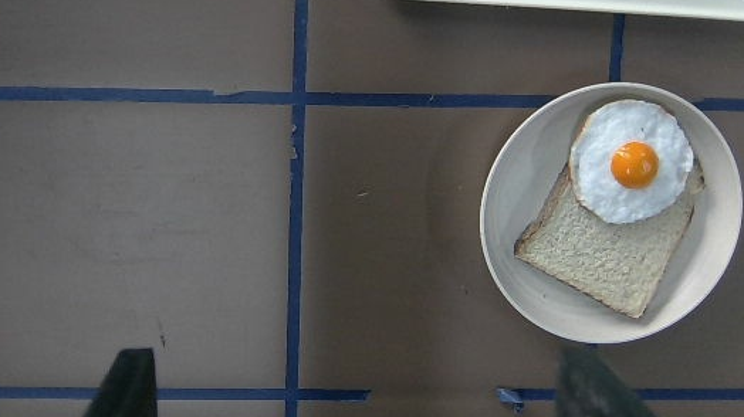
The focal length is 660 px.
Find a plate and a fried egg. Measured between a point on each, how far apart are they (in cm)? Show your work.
Plate: pixel (530, 160), depth ≈ 50.0 cm
Fried egg: pixel (631, 153), depth ≈ 47.5 cm
Difference across the image ≈ 6.5 cm
Depth difference = 50.0 - 47.5 = 2.5 cm
Distance = √(difference across the image² + depth difference²) = √(6.5² + 2.5²) = 7.0 cm
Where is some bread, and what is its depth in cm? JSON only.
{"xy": [615, 261], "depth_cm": 49.8}
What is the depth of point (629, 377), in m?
0.532
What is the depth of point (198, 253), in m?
0.509
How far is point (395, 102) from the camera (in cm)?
49.7
